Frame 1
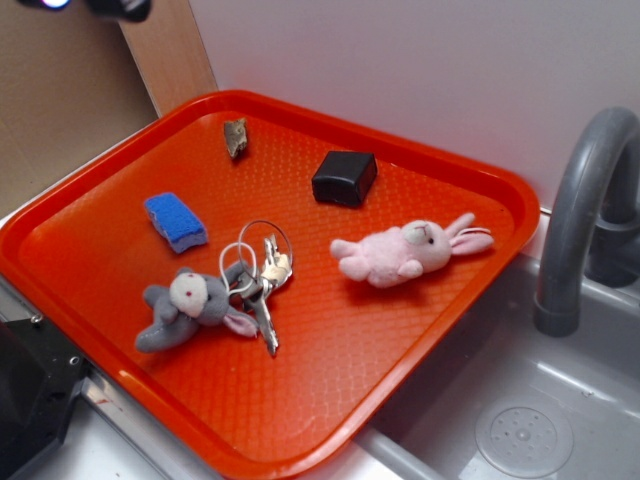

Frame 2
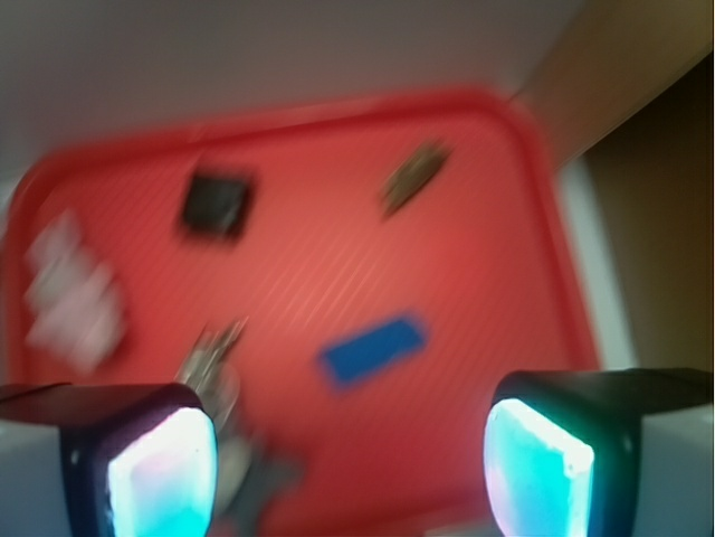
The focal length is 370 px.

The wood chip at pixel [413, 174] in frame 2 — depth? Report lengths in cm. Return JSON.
{"value_cm": 27.0}
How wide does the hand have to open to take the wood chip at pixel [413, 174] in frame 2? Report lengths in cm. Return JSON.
{"value_cm": 2.3}
